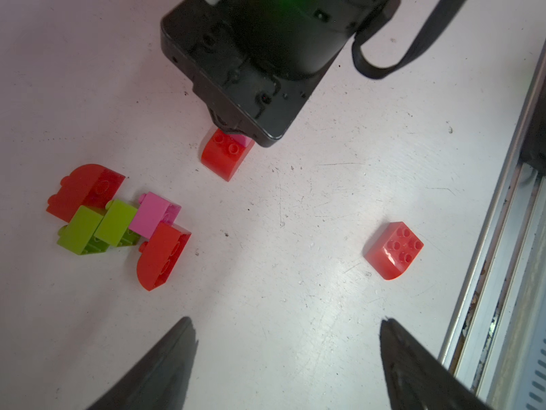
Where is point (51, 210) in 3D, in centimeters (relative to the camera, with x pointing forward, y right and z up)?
(18.5, -17.0, -0.4)

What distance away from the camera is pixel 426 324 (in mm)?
232

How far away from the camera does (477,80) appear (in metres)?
0.272

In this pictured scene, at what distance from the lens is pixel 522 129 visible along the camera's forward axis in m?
0.270

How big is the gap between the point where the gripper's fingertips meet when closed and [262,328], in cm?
13.5

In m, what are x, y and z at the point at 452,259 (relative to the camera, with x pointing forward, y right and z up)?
(0.243, 0.198, -0.056)

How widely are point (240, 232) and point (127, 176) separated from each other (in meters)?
0.117

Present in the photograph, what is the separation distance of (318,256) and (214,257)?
10.2cm

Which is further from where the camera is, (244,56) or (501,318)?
(501,318)

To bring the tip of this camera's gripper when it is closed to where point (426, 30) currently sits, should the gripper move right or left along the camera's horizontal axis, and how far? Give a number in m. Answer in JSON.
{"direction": "right", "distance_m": 0.055}

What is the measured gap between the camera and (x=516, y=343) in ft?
0.771

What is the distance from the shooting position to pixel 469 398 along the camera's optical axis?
5.7 centimetres

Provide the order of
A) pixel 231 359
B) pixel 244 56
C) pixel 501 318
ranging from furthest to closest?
pixel 501 318 > pixel 231 359 > pixel 244 56

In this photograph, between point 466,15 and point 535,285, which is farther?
point 466,15

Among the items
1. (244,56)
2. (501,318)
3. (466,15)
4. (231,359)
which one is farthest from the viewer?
(466,15)

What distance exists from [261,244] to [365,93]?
0.641 ft

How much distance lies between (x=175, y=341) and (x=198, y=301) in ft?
0.461

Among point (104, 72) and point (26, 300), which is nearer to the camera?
point (26, 300)

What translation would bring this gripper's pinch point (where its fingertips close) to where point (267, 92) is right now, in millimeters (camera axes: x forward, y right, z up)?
(11, -7, 98)

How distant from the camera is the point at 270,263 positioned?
0.224 m

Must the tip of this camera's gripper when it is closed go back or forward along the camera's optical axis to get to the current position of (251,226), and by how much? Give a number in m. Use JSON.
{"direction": "forward", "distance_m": 0.130}

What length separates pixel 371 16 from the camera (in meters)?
0.091

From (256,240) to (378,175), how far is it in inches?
5.79

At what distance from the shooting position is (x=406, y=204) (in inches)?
9.63

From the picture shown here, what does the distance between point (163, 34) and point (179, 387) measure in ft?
0.418

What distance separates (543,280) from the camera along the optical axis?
0.246 metres

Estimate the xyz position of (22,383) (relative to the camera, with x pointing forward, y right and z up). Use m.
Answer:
(0.195, -0.201, -0.134)
